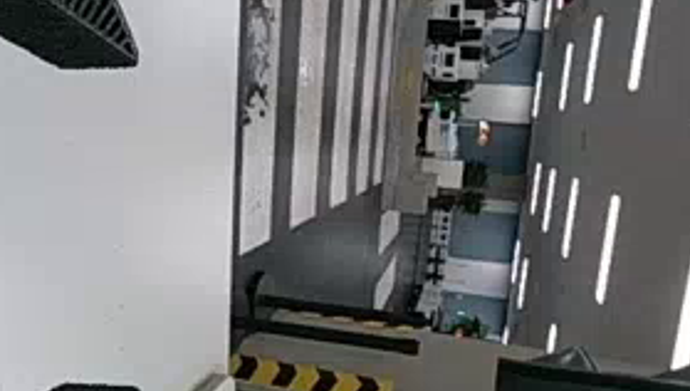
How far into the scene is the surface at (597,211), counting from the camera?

The depth is 6.76 meters.

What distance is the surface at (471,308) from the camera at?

Approximately 12.38 meters.

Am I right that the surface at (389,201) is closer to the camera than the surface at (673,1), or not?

No

